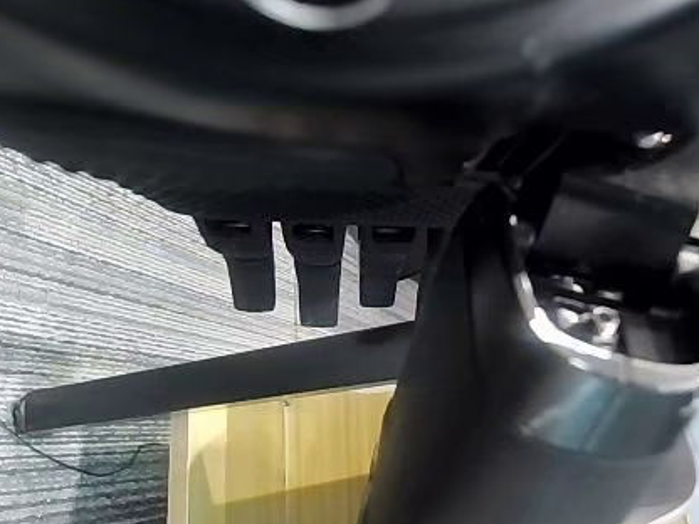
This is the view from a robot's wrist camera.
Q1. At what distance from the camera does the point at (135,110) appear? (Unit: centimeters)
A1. 5.3 cm

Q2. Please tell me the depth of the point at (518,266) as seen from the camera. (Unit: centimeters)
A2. 5.6 cm

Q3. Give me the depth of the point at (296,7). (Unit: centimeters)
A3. 4.7 cm

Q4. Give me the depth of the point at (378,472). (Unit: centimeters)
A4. 8.2 cm

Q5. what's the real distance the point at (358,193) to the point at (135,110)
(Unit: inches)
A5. 1.2 in

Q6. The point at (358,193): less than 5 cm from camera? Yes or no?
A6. No

